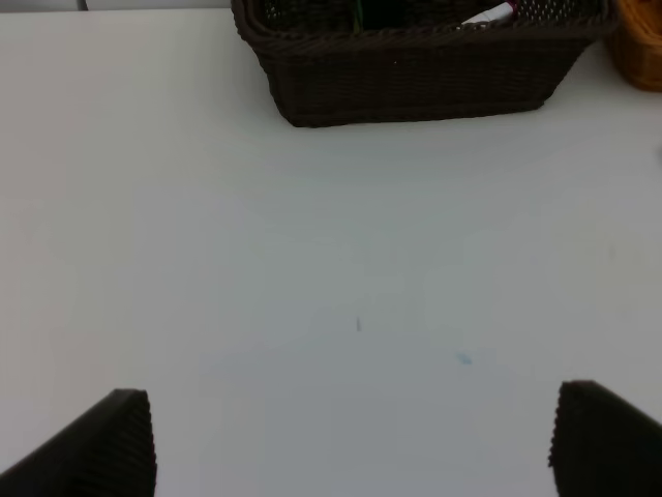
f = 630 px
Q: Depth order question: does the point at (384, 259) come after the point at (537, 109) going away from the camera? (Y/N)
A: N
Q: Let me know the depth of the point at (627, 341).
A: approximately 17.2 inches
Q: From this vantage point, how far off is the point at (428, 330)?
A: approximately 17.0 inches
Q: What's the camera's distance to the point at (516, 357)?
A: approximately 16.7 inches
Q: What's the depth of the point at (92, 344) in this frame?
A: approximately 16.2 inches
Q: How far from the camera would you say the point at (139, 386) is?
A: approximately 15.7 inches
